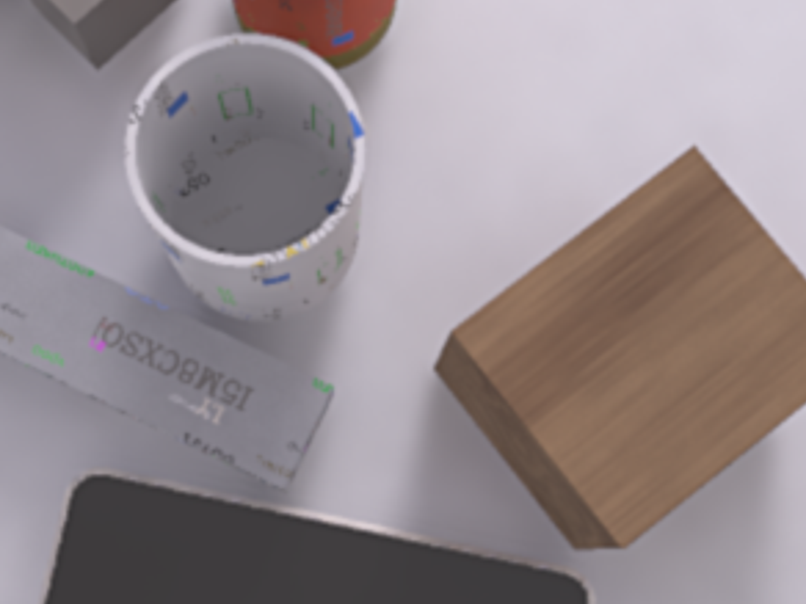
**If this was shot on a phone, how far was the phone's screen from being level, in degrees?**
10

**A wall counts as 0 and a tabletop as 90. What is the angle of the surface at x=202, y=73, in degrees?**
0

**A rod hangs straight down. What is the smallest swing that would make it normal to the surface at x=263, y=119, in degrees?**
90

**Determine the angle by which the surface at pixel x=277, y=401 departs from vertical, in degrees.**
90

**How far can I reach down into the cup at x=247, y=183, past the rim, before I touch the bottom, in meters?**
0.08

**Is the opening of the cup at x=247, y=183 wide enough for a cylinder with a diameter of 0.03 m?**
yes

